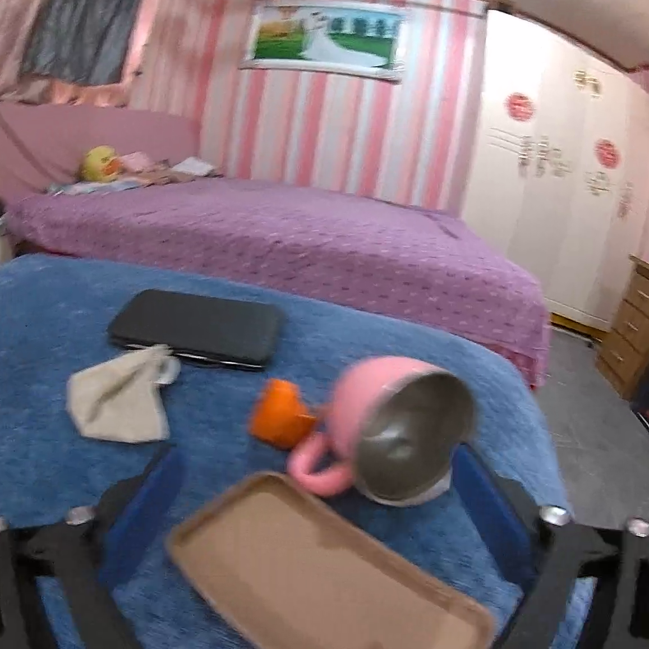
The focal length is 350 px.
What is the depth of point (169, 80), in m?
2.024
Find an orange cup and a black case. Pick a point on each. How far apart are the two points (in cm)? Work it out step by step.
Orange cup: at (279, 414), depth ≈ 19.8 cm
Black case: at (197, 327), depth ≈ 28.5 cm
Difference across the image ≈ 9.7 cm
Depth difference = 28.5 − 19.8 = 8.7 cm
Total distance = √(difference across the image² + depth difference²) = √(9.7² + 8.7²) = 13.0 cm
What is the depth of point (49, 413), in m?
0.189
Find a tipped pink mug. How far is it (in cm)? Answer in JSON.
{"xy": [388, 426], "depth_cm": 22.2}
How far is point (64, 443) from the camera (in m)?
0.172
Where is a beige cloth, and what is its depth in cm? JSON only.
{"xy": [119, 397], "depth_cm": 19.9}
